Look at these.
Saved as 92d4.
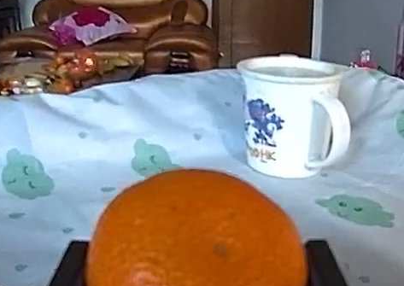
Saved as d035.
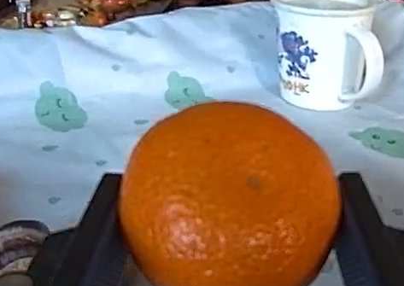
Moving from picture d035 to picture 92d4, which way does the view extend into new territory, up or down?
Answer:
up
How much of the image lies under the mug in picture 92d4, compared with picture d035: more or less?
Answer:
less
